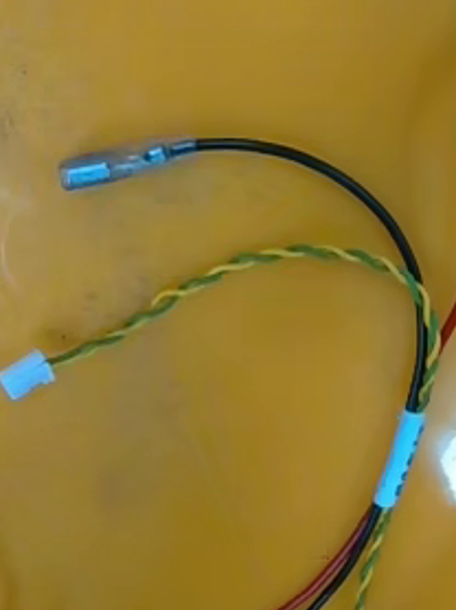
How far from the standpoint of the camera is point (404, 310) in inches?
6.14

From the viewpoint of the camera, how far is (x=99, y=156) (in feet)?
0.454

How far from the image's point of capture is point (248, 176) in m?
0.143

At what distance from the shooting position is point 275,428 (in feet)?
0.550

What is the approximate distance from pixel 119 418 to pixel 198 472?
0.020m

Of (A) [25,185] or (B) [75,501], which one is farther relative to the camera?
(B) [75,501]

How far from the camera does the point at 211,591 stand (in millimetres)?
187

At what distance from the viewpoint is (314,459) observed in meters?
0.171

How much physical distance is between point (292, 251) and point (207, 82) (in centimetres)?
3.2

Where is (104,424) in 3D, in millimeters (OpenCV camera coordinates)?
(-23, 22, 166)

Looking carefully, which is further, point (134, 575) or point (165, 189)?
point (134, 575)

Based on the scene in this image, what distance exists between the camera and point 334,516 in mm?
179

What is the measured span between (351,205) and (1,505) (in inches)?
3.60

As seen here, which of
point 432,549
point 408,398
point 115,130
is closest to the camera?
point 115,130

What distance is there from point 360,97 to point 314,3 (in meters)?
0.017

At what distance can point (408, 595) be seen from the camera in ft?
0.624

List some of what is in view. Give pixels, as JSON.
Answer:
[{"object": "cables", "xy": [400, 455]}]

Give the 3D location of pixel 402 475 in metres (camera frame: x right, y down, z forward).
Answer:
(0.034, 0.033, 0.169)
